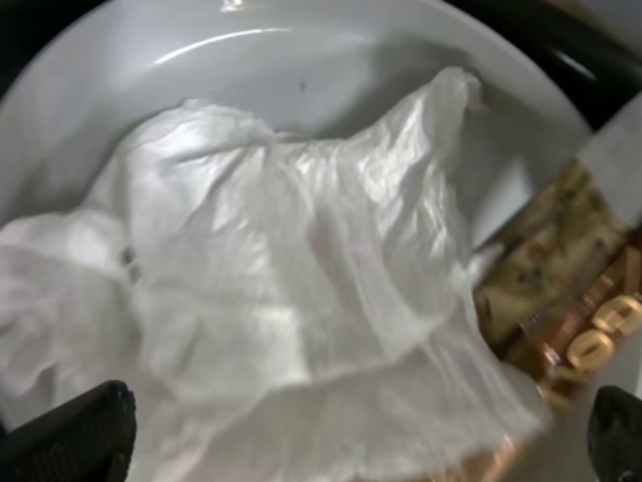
The depth of the point at (625, 438) is 7.8 centimeters.
From where the picture was taken, the point at (65, 166) is about 15.6 centimeters away.
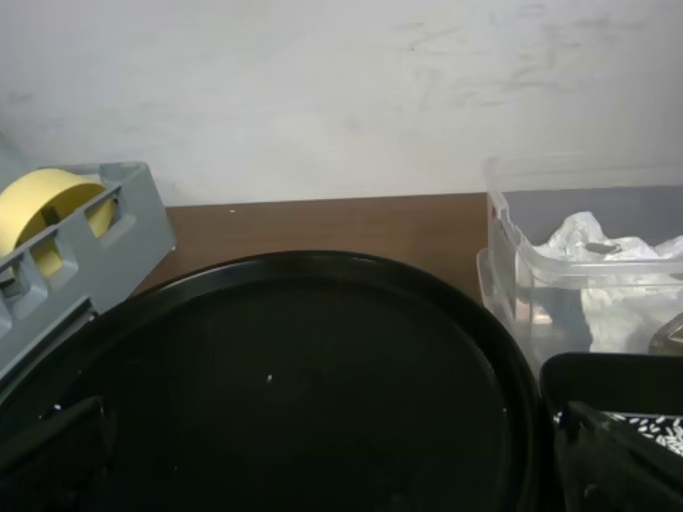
The depth of the point at (416, 414) is 29.8 centimeters.
From where the picture was taken, the point at (411, 455) is about 27.2 centimeters away.
